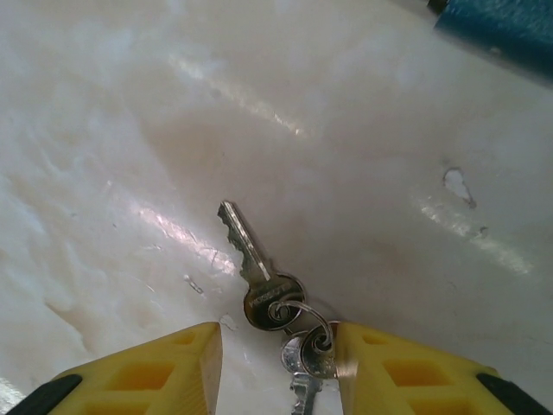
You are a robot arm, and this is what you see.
the spot at (360,150) or the blue padlock at (501,26) nearer to camera
Tell me briefly.

Should be the blue padlock at (501,26).

Report the depth value at the key at (249,254). No need to be exact. Tell me briefly.

Its depth is about 0.11 meters.

How far are the key at (249,254) and the blue padlock at (501,26) from each other? No need to be exact. Tell me briefly.

About 0.09 meters, straight-line.

am i right that the spot at (437,391) is further from camera than the desk at (122,130)
Answer yes or no.

No.

which one closer to camera, the spot at (348,55) or the spot at (59,111)? Tell me briefly.

That's the spot at (348,55).

Which lies at a shorter distance from the camera: the spot at (500,58) or the spot at (66,112)? Tell me briefly.

Going with the spot at (500,58).

What distance is the spot at (373,122) from the camera at? No need to be exact. Tell me briefly.

Around 0.09 meters.

